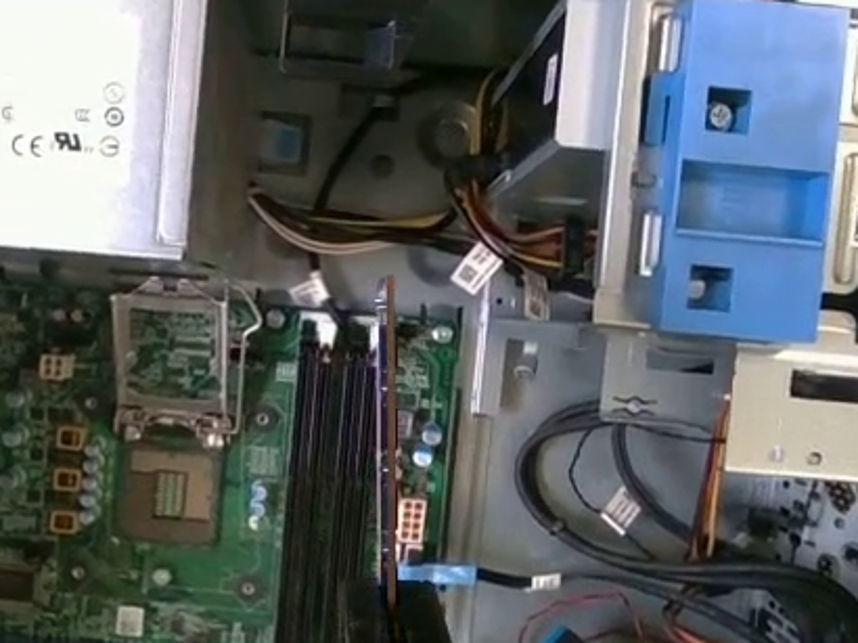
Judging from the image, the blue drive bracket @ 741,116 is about 8.1 centimetres long.
